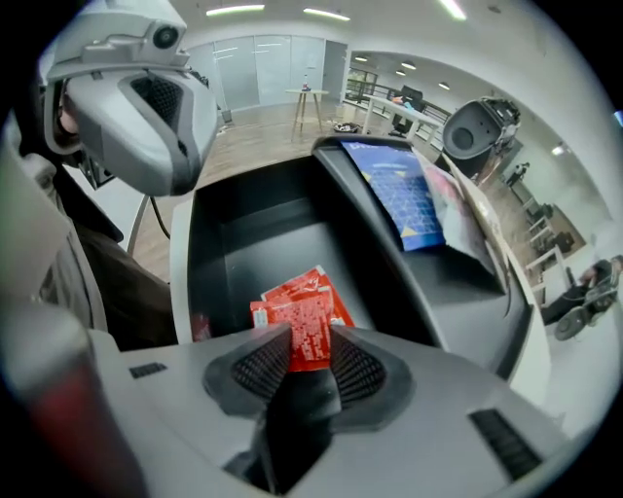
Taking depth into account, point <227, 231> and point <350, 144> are 6 in apart.
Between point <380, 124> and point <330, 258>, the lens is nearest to point <330, 258>.
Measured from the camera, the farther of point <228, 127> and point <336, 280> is point <228, 127>.
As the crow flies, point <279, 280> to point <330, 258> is 2 in.
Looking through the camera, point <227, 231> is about 6 in away.
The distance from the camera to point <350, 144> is 5 in.
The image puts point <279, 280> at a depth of 5 in.
